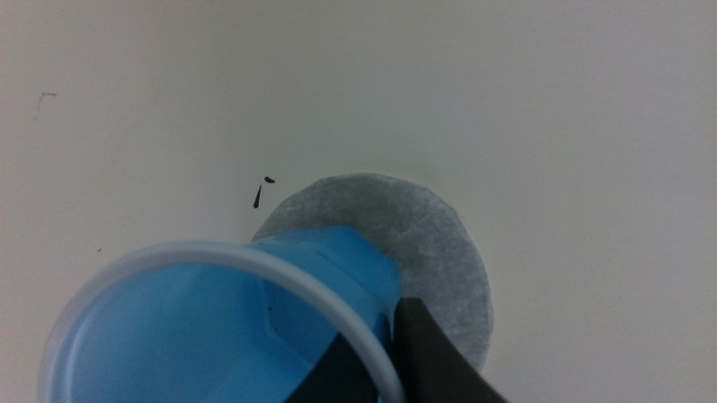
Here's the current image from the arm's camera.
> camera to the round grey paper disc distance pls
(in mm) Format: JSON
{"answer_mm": 158}
